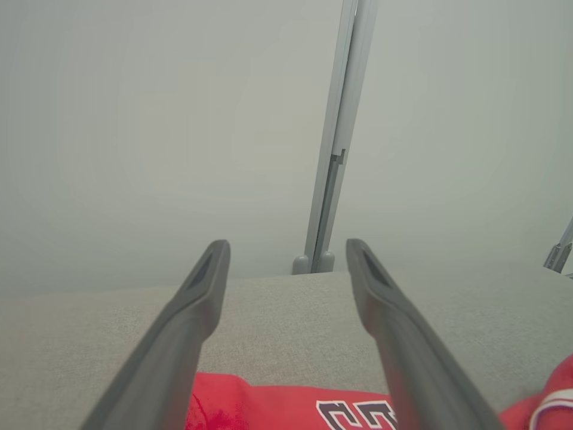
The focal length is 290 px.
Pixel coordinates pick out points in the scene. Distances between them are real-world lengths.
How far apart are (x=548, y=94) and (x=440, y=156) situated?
36.3 cm

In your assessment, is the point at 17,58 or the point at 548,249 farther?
the point at 548,249

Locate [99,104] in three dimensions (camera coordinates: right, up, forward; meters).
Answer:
(-0.303, 0.178, 0.480)

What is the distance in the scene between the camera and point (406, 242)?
0.825 meters

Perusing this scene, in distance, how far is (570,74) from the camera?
29.77 inches

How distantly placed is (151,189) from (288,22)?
388mm

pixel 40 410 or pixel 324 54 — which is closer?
pixel 40 410

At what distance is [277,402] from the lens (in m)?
0.204

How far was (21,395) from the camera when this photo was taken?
0.205 meters

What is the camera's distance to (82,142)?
0.491m

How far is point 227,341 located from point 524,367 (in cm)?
29.7

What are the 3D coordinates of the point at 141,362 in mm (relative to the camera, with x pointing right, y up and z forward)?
(-30, -31, 60)

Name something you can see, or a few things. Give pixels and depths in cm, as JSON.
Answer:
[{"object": "metal post", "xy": [337, 137], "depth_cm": 64.9}]

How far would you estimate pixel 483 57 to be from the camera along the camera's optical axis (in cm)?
66.5

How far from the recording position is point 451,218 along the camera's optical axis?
83.6 cm

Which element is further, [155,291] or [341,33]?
[341,33]

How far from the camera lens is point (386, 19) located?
0.575 meters

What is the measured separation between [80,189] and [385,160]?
2.072ft
